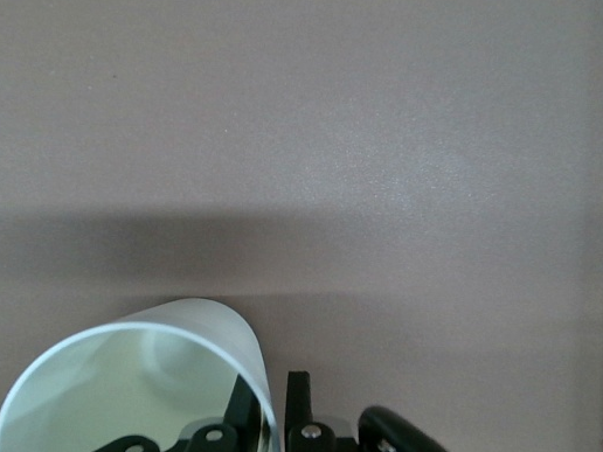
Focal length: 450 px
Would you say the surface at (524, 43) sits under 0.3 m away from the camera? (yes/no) Yes
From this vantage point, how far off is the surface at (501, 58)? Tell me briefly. Looks like 0.197 m.
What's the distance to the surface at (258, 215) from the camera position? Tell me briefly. Maybe 0.196 m.
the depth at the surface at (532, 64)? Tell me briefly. Its depth is about 0.197 m.
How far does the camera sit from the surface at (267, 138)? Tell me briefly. 0.195 m from the camera.
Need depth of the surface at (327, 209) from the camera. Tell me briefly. About 0.197 m.
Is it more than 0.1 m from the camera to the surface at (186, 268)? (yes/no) Yes
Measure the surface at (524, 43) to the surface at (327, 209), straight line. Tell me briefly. Around 0.112 m.
